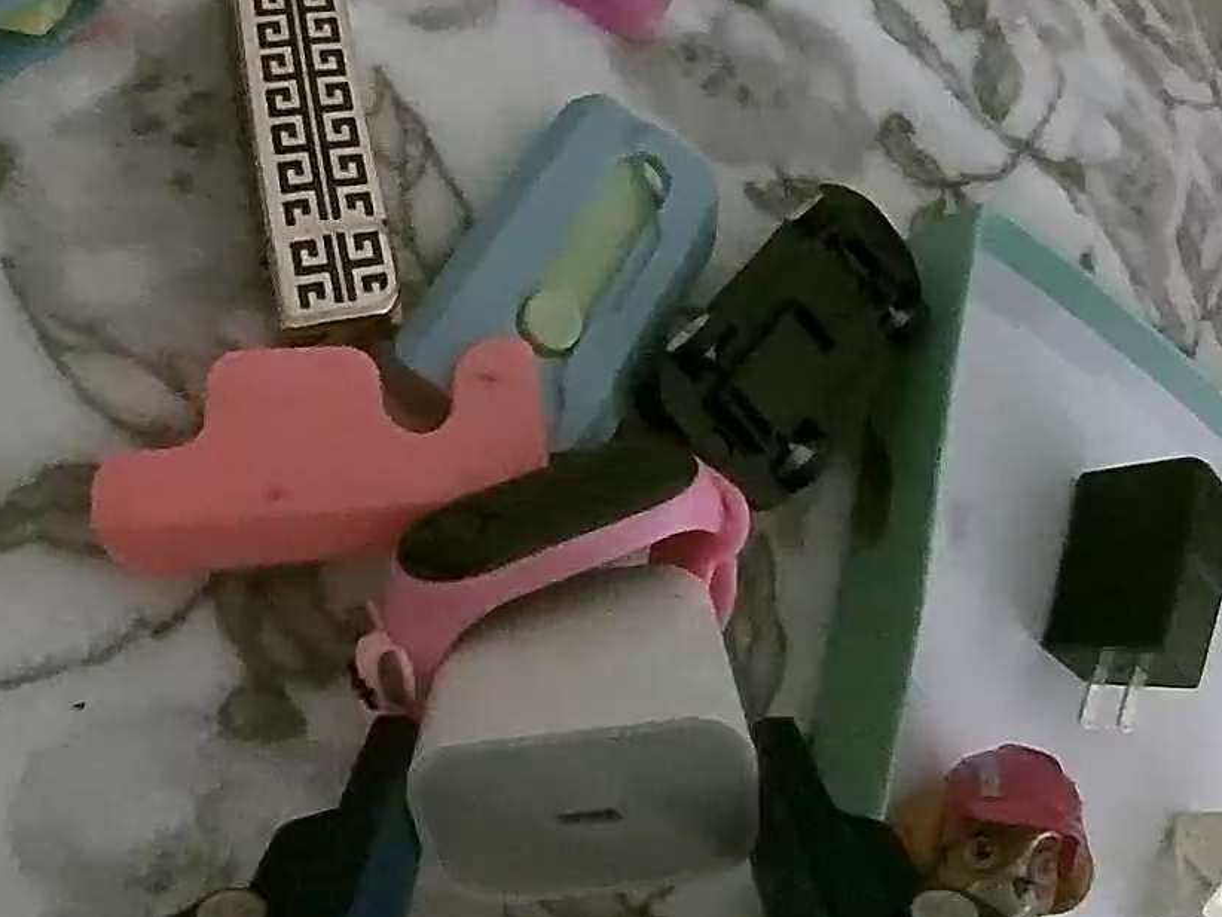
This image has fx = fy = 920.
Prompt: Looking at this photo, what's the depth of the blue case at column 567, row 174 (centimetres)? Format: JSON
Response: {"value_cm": 15.5}

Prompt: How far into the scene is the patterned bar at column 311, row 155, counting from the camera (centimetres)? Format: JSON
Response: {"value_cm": 13.6}

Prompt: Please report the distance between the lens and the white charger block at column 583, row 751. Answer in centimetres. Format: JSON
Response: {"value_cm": 10.3}

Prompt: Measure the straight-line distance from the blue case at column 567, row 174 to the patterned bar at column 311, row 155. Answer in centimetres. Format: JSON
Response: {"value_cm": 4.5}

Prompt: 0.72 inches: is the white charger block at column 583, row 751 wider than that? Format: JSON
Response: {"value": true}

